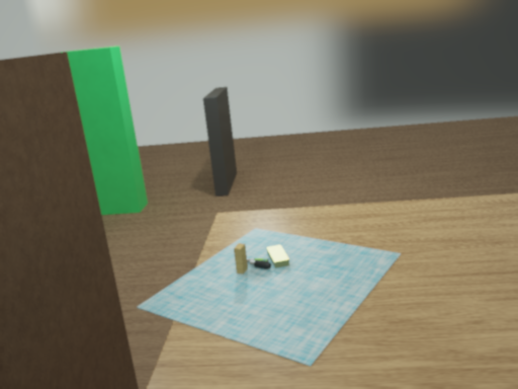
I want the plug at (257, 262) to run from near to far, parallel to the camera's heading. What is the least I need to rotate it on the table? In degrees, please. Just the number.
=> 59
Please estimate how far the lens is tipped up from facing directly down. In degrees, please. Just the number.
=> 71
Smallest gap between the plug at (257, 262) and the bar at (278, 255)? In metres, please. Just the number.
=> 0.006
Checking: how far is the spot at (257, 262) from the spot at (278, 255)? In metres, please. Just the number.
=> 0.050
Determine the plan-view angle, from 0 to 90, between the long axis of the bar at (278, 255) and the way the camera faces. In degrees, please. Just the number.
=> 10
